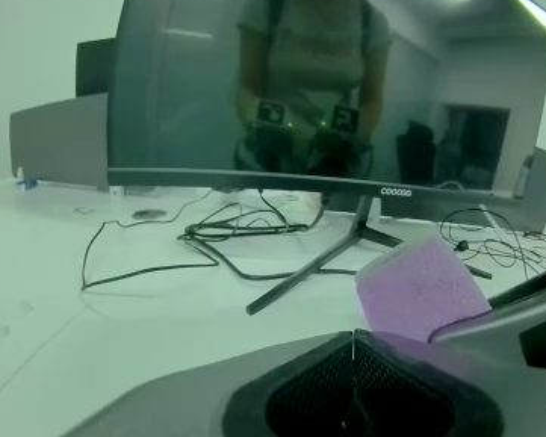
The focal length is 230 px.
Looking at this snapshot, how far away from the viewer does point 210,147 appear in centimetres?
21.3

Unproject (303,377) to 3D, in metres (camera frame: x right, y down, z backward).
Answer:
(0.007, 0.053, -0.068)

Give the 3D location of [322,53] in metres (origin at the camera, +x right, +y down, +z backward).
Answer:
(0.038, -0.156, -0.185)

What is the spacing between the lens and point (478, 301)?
8.1 cm

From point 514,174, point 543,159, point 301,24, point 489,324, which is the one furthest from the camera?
point 543,159

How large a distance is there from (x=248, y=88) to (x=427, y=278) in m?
0.21

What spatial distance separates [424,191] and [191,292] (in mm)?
292

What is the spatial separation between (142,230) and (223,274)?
197 millimetres

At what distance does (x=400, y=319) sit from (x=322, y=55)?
0.747 feet

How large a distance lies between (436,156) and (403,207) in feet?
0.80

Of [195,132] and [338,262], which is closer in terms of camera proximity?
[195,132]

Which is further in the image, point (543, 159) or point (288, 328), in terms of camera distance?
point (543, 159)

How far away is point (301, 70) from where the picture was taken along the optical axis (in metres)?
0.19

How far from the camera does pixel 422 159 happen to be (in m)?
0.23

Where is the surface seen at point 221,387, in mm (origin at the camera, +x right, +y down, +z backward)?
(-19, 51, -63)

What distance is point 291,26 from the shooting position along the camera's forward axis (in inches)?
6.89

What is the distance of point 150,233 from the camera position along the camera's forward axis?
0.37 metres

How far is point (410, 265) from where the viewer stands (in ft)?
0.34

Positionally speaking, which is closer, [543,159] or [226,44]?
[226,44]

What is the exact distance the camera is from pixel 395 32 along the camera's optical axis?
174mm

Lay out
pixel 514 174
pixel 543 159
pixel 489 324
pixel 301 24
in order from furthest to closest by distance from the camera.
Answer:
pixel 543 159 > pixel 514 174 > pixel 301 24 > pixel 489 324

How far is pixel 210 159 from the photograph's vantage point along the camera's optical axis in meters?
0.22

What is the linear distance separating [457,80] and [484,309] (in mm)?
272
